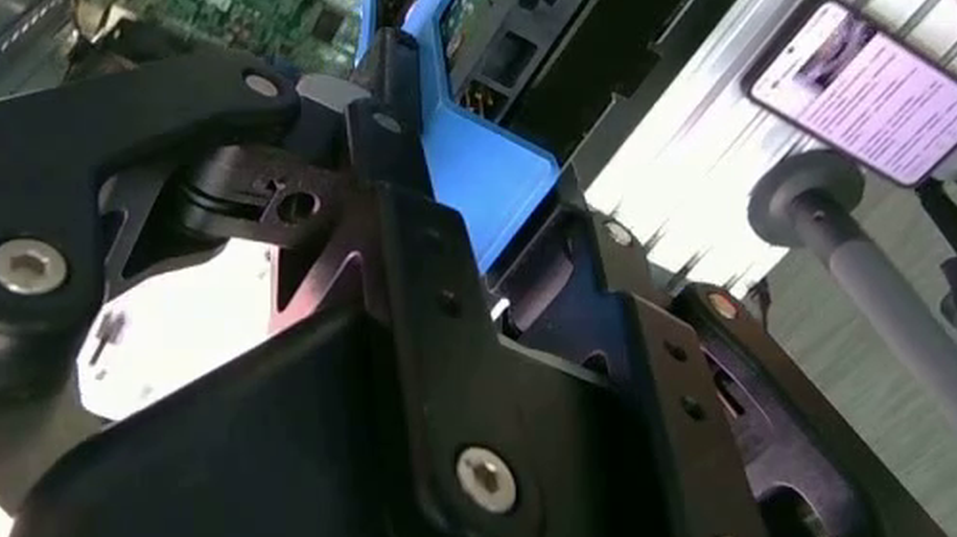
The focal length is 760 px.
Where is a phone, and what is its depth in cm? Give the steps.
Pixel: (837, 77)
Edges: (833, 147), (902, 43)
Size in the image = sqrt((902 - 833)**2 + (147 - 43)**2) = 125 px
Real size ~ 7.7 cm
Distance from the camera = focal length * real size / size in the image = 760 * 7.7 / 125 = 46.8 cm
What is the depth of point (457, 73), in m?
0.138
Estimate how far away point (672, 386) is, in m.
0.088
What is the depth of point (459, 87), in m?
0.135
